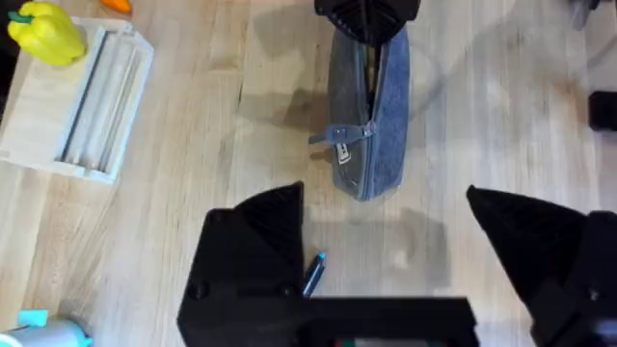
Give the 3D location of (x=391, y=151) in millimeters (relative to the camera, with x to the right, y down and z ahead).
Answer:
(87, -25, 353)

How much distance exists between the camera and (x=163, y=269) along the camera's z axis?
40.6 centimetres

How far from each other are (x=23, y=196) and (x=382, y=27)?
0.469 metres

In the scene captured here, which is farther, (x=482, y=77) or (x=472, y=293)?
(x=482, y=77)

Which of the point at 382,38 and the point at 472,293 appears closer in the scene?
the point at 382,38

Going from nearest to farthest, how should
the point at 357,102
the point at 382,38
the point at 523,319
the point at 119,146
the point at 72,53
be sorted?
the point at 382,38, the point at 357,102, the point at 523,319, the point at 72,53, the point at 119,146

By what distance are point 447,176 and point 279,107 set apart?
21.6cm

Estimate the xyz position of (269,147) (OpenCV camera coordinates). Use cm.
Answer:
(-4.4, -3.5, 42.6)

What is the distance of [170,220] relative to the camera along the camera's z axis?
0.418 m

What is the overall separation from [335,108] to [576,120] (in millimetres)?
279

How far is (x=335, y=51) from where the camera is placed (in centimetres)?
38.5

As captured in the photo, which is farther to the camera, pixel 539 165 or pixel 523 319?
pixel 539 165

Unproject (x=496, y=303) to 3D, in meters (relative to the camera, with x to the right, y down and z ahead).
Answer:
(0.199, 0.132, 0.368)

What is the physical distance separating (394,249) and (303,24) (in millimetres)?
304

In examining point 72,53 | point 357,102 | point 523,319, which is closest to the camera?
point 357,102

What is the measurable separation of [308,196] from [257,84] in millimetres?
158

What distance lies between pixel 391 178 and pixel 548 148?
18.8cm

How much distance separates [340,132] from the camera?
311 mm

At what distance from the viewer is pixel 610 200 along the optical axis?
1.244ft

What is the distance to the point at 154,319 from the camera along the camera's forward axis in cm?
39.5

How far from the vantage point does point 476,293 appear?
14.62 inches

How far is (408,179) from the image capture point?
403 mm

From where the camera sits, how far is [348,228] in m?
0.397
